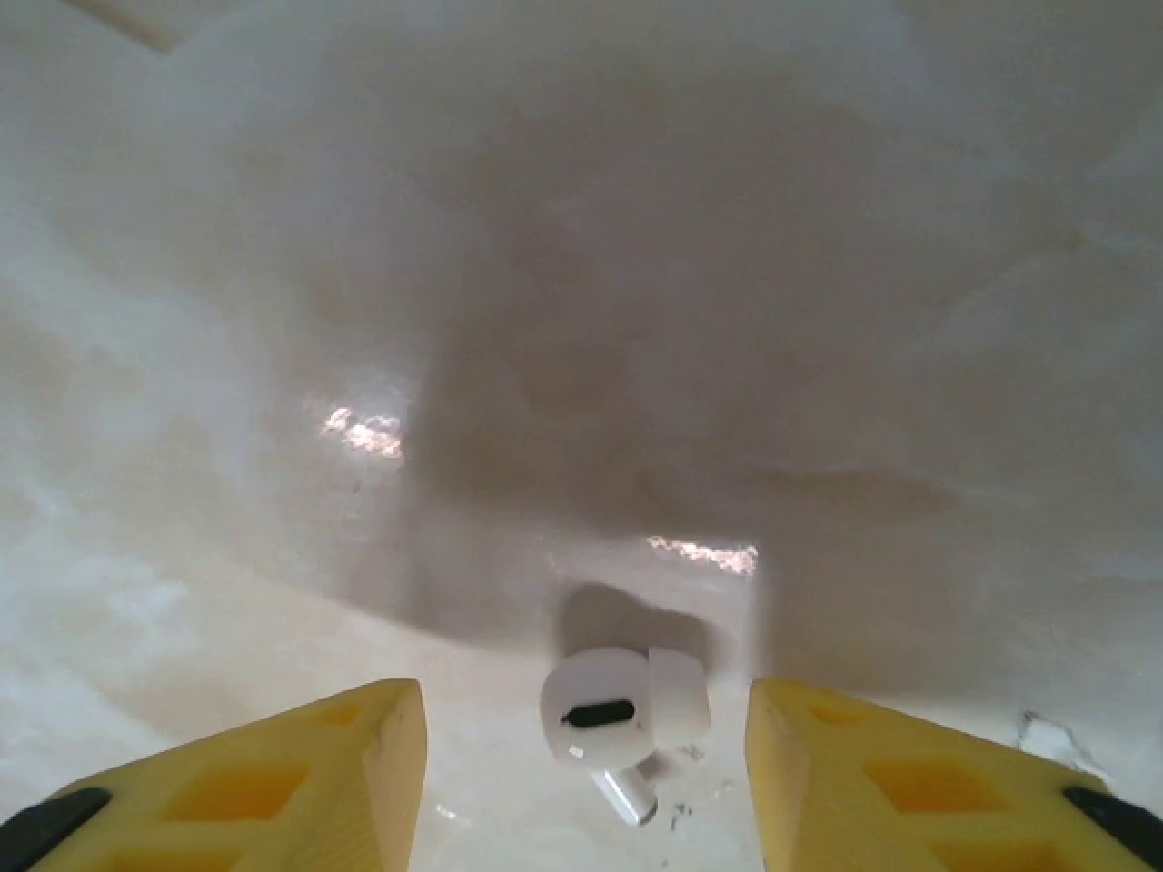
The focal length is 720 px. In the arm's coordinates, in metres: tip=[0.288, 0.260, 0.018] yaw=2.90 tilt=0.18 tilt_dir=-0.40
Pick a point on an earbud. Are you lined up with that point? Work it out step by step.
Earbud: at (624, 705)
Spot straight below the gripper: (586, 713)
Gap right in the picture ≈ 0.006 m
Gap up in the picture ≈ 0.006 m
Picture right, in the arm's axes = (cos(yaw), sin(yaw)) = (cos(2.90), sin(2.90)) = (-0.971, 0.239)
Picture up, in the arm's axes = (-sin(yaw), cos(yaw)) = (-0.239, -0.971)
Move = gap right × picture right + gap up × picture up = 0.006 × (-0.971, 0.239) + 0.006 × (-0.239, -0.971) = (-0.007, -0.004) m
New position = tip + move = (0.288, 0.260) + (-0.007, -0.004) = (0.281, 0.256) m
Distance to move = √((-0.007)² + (-0.004)²) = 0.008 m
Lined up (within 0.02 m)? 0.008 < 0.02, so yes
